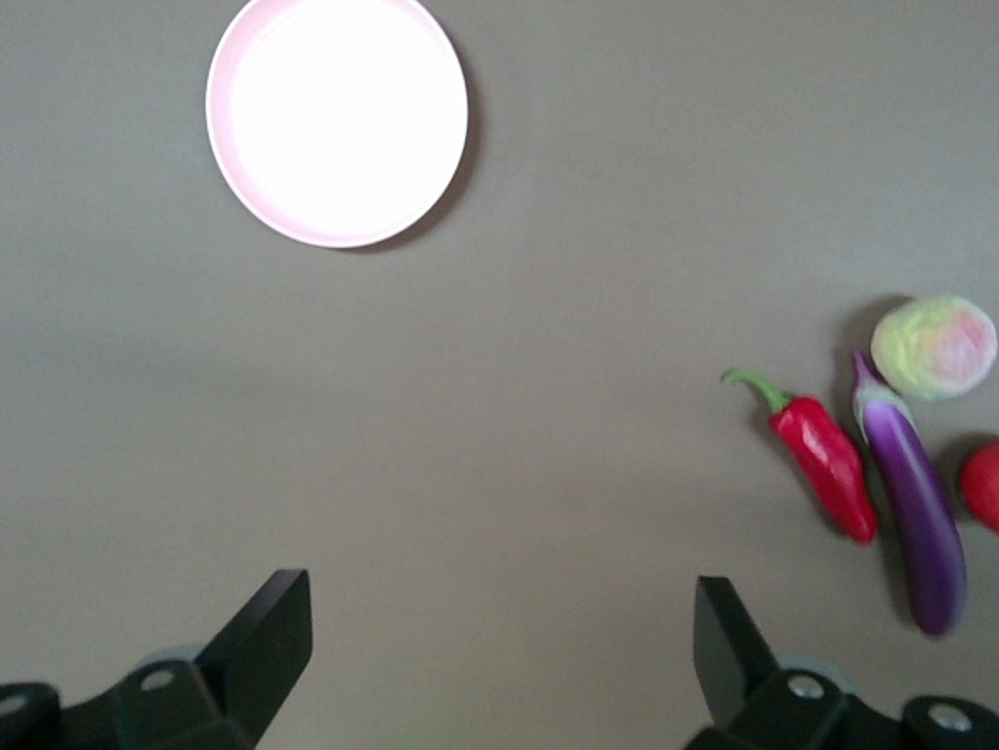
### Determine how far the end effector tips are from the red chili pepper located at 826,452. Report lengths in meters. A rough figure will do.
0.40 meters.

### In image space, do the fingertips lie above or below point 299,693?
Above.

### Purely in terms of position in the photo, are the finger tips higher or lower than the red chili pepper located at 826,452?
Lower.

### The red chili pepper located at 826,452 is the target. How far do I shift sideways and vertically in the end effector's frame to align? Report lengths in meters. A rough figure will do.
0.23 meters right, 0.03 meters down.

